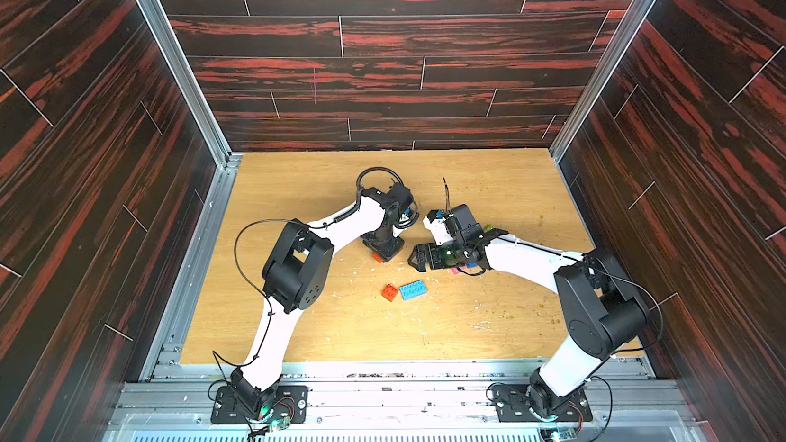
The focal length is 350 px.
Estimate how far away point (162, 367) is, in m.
0.823
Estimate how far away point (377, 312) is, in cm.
88.8
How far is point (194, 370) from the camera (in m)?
0.829
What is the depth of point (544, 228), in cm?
104.1
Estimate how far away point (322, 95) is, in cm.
105.8
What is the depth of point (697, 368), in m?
0.725
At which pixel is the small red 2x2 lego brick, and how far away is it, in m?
(389, 292), 0.901 m
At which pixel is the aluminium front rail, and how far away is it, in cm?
(350, 394), 77.0 cm
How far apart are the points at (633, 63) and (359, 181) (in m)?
0.767
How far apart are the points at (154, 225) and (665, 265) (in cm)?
123.3
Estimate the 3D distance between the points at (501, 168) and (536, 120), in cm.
19.0
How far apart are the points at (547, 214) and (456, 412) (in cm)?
63.1
